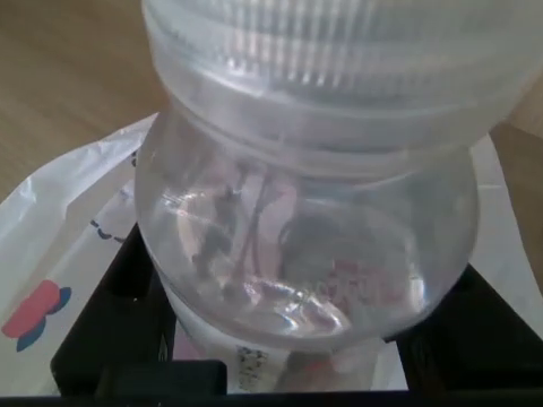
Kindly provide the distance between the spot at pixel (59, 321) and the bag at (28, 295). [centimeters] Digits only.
1.8
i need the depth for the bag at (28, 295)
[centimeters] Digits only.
15.5
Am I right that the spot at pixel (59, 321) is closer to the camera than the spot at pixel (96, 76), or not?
Yes
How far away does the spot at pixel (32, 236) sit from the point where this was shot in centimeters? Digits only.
16.0
